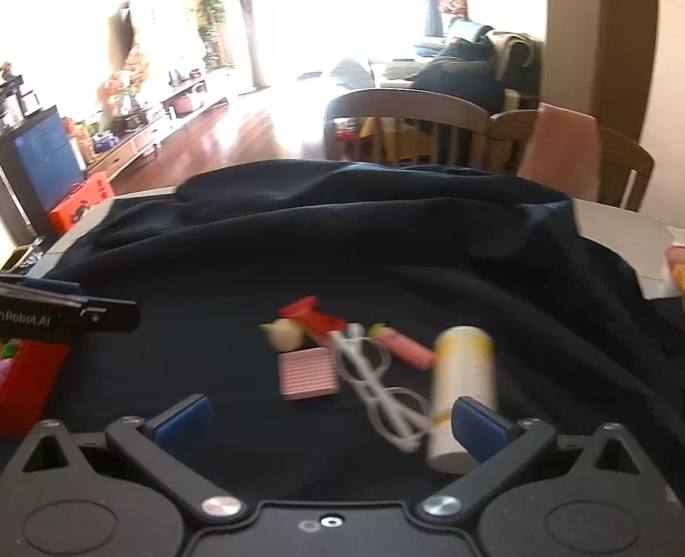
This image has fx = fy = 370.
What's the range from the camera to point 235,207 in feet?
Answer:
1.5
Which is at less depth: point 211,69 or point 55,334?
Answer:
point 55,334
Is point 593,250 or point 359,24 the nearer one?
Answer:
point 593,250
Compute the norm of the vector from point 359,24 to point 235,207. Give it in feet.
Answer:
14.1
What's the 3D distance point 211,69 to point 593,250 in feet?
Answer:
14.1
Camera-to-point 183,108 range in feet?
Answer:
10.2
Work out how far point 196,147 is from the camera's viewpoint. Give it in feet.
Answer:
9.6
